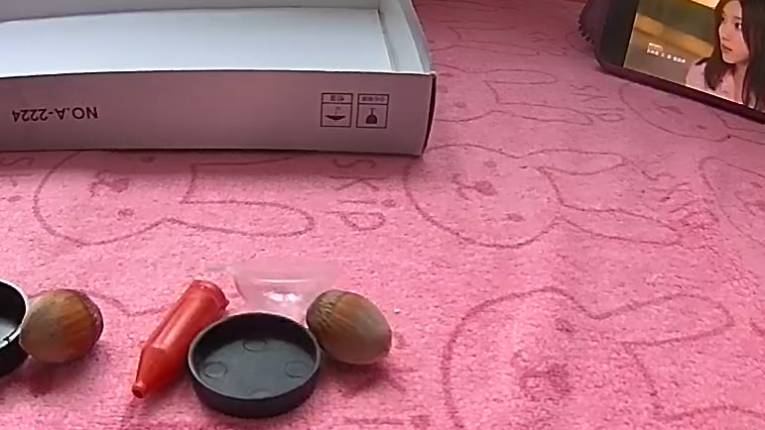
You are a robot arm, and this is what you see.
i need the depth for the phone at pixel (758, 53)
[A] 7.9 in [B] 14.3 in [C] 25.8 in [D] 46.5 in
B
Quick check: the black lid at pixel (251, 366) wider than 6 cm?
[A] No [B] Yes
A
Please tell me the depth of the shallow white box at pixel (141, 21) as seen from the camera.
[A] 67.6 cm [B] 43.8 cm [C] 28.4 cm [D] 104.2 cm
B
